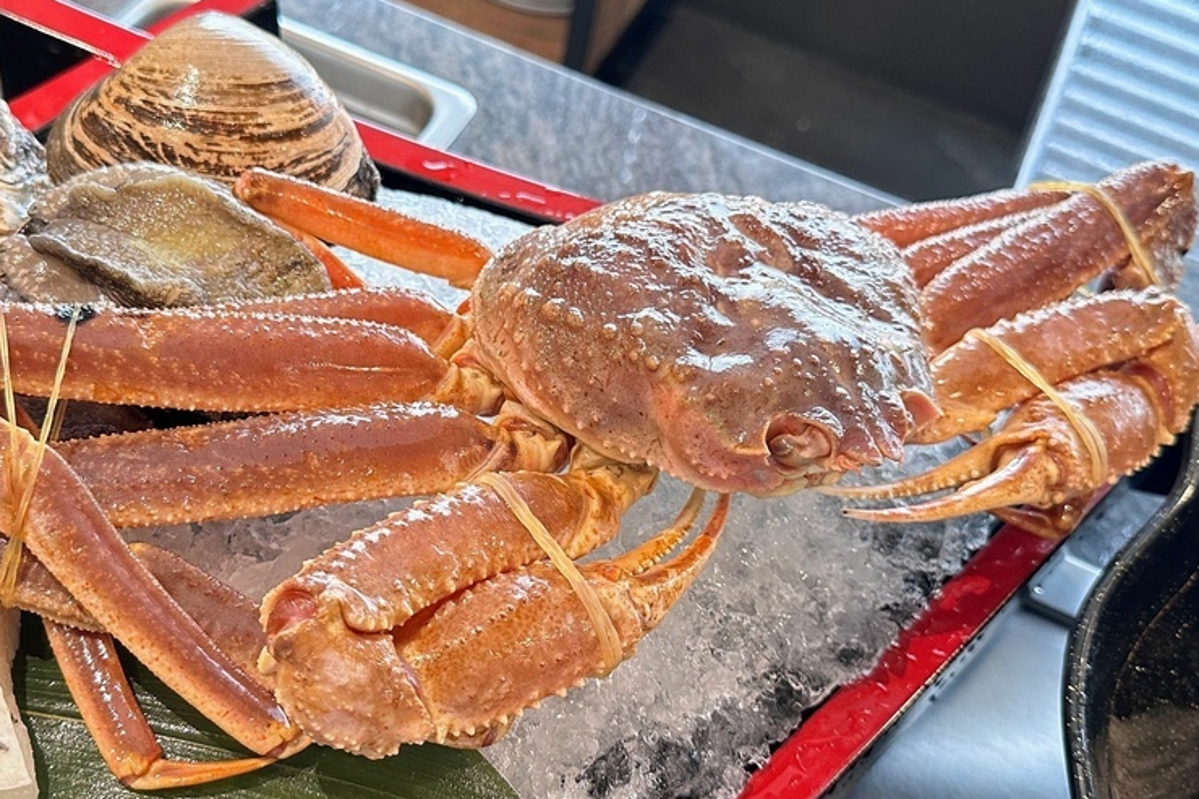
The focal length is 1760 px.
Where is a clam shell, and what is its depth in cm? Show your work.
Pixel: (213, 111)
Edges: (73, 104), (352, 123)
Apparent span = √((352 - 73)² + (123 - 104)²) = 280 px
Physical span ≈ 9.8 cm
Distance from the camera = focal length × physical span / apparent span = 1760 × 9.8 / 280 = 61.6 cm
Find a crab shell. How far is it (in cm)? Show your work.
Pixel: (713, 339)
Edges: (475, 303), (929, 373)
Apparent span = √((929 - 475)² + (373 - 303)²) = 459 px
Physical span ≈ 13.1 cm
Distance from the camera = focal length × physical span / apparent span = 1760 × 13.1 / 459 = 50.2 cm
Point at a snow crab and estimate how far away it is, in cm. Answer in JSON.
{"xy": [522, 431], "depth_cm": 53.2}
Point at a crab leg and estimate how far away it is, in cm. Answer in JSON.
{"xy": [187, 355], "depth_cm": 50.6}
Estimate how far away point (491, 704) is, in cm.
46.5
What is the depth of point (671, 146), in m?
0.817
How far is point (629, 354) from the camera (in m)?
0.495
